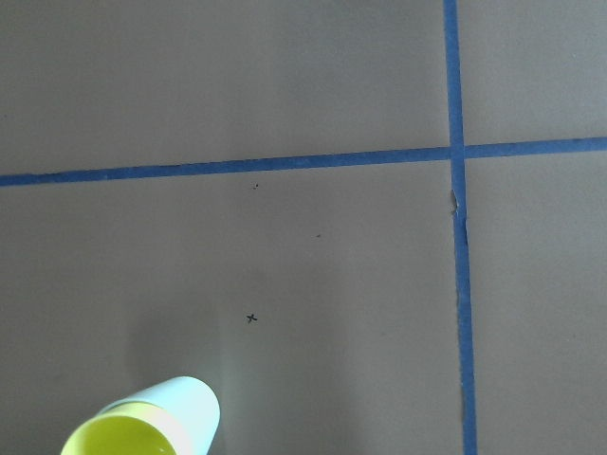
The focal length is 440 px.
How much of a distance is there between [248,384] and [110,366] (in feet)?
0.384

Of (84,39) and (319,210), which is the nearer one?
(319,210)

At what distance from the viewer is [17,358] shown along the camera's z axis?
0.370 meters

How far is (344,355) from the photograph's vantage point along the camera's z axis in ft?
1.123

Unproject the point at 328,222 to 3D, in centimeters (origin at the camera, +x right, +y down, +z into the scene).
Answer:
(1.9, -0.3, 34.7)

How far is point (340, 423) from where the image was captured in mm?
340

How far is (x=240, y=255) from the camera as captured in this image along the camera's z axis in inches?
13.92

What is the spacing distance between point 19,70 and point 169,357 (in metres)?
0.281

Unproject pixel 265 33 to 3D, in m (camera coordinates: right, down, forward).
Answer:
(-0.032, -0.157, 0.358)

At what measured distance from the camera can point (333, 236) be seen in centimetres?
34.6

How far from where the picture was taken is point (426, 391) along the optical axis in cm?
33.5

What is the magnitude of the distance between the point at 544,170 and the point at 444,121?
0.274 feet

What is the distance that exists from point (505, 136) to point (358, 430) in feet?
0.830

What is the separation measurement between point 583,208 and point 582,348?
10.5cm

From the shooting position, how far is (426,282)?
33.8 cm

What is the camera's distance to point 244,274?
0.353 meters

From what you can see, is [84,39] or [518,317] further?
[84,39]

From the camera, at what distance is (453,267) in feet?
1.103

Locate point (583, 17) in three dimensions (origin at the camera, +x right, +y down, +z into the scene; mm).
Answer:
(213, -159, 333)

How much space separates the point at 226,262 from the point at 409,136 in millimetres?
177
